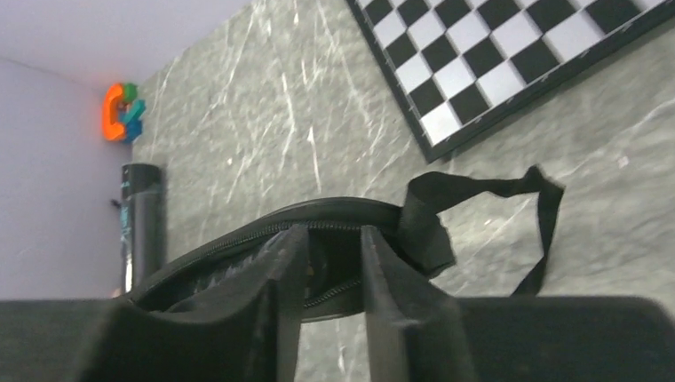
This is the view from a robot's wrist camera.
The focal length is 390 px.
Measured from the camera, pixel (x=43, y=199) is 0.746 m away.
The estimated depth of pixel (x=134, y=226) from the camera is 0.716 m.
Depth-wise, of pixel (x=631, y=85) and pixel (x=26, y=233), the nearer is pixel (x=631, y=85).
In camera coordinates, pixel (x=325, y=325) has a depth of 0.502 m.
